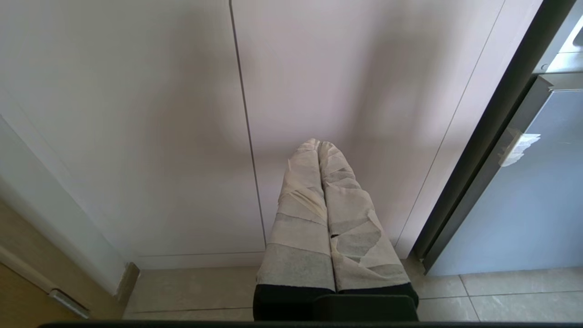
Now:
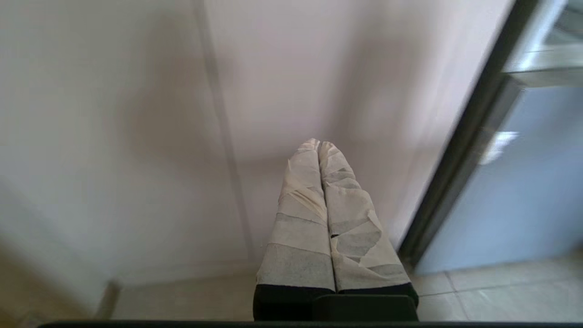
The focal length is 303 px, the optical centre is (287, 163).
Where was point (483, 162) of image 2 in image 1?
[503, 164]
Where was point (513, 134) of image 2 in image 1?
[535, 136]
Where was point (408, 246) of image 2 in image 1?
[423, 247]
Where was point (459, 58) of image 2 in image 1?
[484, 57]
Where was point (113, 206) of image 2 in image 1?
[136, 191]
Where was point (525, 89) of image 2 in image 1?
[556, 91]
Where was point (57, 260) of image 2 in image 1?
[83, 240]
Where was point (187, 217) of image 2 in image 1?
[206, 205]
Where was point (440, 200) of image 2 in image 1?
[457, 201]
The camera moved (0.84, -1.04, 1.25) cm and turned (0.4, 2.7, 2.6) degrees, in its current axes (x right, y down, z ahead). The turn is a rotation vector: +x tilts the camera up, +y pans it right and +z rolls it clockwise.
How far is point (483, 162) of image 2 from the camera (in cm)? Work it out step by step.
Match in image 1: (503, 164)
Lens distortion: small
Corrected for the turn = (503, 164) rotated by (-0.4, -2.7, -2.6) degrees = (482, 157)
Shift in y = 157 - 162 = -5 px, too small to triangulate
Estimated depth ~ 66.4 cm
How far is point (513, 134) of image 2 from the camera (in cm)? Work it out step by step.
Match in image 1: (535, 136)
Lens distortion: small
Corrected for the turn = (535, 136) rotated by (-0.4, -2.7, -2.6) degrees = (511, 129)
Shift in y = 129 - 134 = -5 px, too small to triangulate
Estimated depth ~ 61.0 cm
